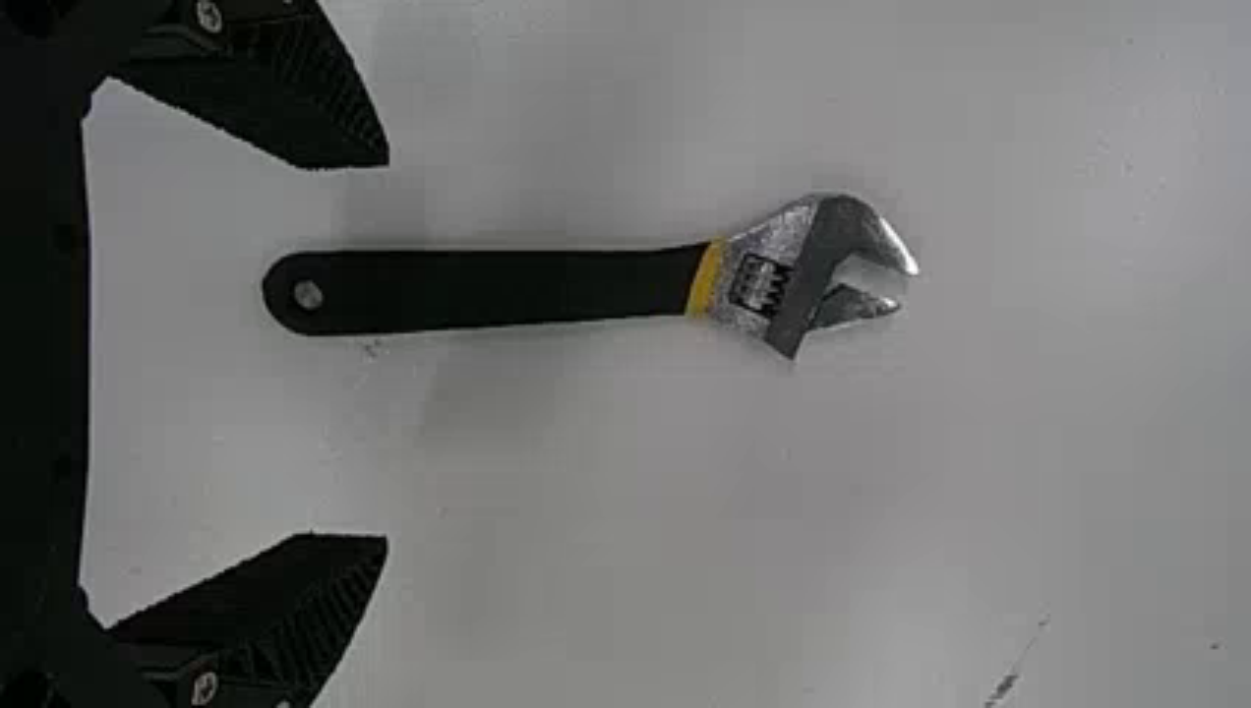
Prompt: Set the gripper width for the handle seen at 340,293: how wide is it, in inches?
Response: 0.9 in

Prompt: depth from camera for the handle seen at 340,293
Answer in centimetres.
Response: 19.2 cm

